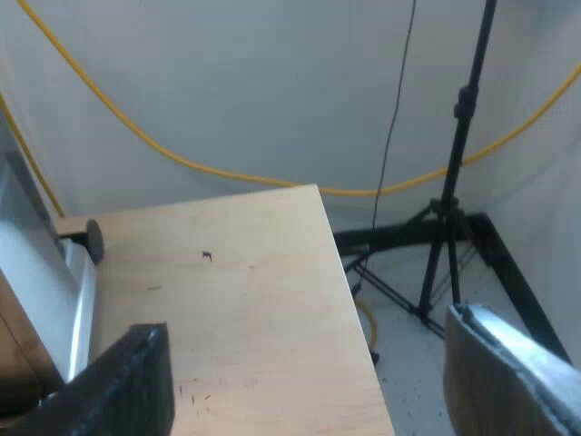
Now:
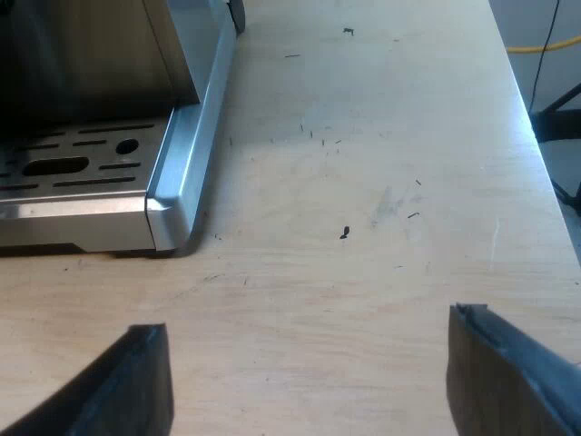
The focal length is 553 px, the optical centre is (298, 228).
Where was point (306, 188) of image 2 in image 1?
out of view
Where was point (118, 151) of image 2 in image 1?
out of view
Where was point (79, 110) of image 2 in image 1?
out of view
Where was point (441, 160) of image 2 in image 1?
[301, 413]
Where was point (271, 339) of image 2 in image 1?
out of view
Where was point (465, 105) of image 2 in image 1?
[316, 345]
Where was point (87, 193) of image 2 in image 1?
out of view
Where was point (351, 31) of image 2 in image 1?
[210, 255]
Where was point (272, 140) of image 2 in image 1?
hidden
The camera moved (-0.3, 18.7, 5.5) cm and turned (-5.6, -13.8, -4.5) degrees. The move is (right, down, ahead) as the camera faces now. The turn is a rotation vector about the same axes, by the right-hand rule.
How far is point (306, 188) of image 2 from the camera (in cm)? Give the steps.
In image 1: out of view, so can't triangulate
Depth by eye ≈ 47.5 cm
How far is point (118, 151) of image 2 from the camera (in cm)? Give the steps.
In image 1: out of view, so can't triangulate
Depth by eye ≈ 45.7 cm
